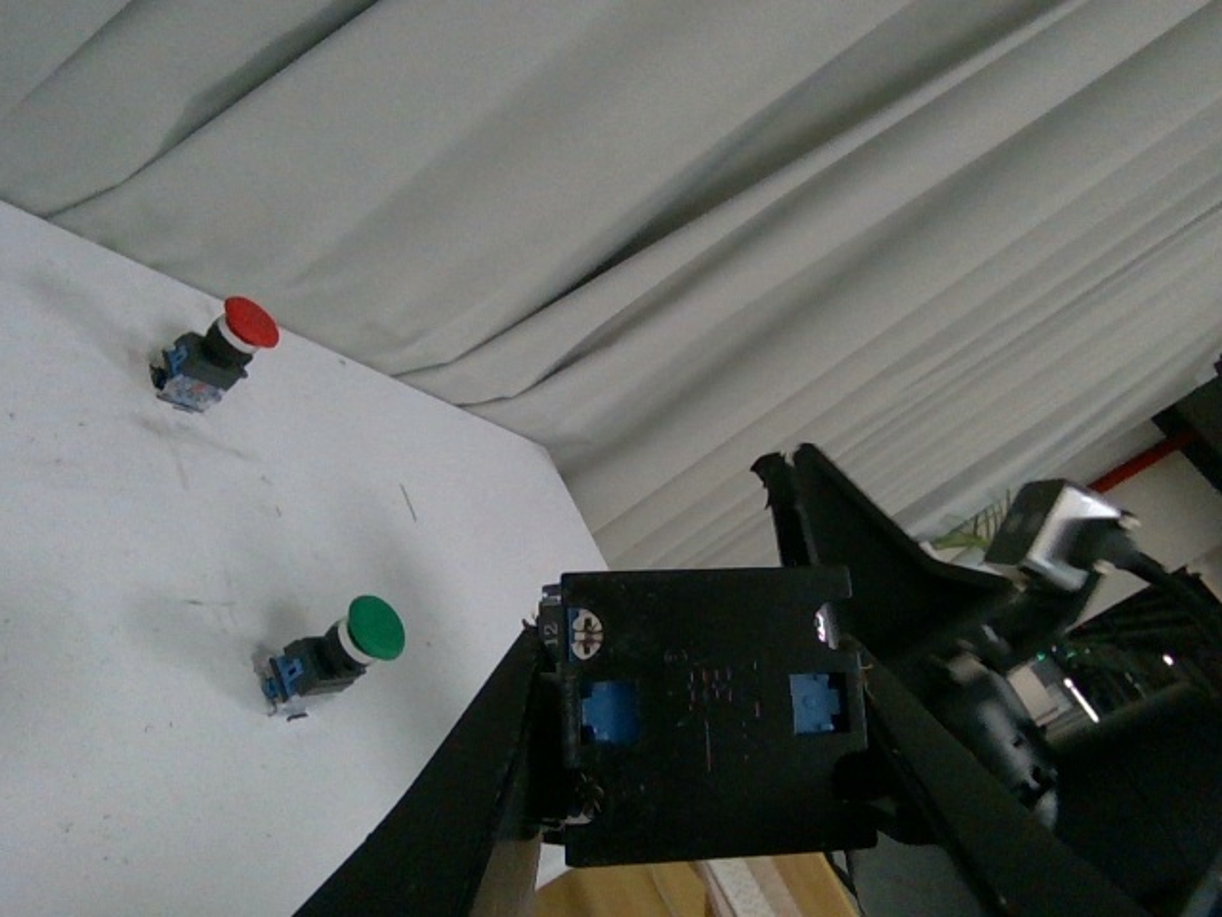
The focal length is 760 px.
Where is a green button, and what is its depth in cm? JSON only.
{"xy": [375, 629], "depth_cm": 40.6}
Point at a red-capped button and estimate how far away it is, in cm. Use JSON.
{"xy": [249, 319], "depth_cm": 47.2}
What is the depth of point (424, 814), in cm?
6.6
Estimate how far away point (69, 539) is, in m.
0.365
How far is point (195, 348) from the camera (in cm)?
46.8
